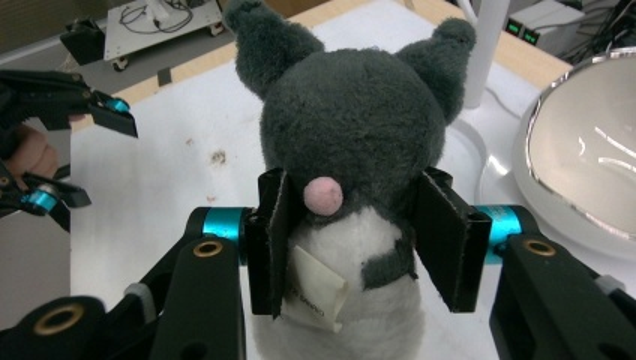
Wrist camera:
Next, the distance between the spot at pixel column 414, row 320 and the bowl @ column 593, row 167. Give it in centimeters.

~24.4 cm

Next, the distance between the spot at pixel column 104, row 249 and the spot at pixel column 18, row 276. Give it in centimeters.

~125.7 cm

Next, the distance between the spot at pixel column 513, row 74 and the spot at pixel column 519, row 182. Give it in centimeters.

~19.2 cm

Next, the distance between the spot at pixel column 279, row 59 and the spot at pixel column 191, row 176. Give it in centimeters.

~28.1 cm

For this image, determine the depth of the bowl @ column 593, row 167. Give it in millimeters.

About 246 mm from the camera.

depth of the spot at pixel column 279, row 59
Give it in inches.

About 4.0 in.

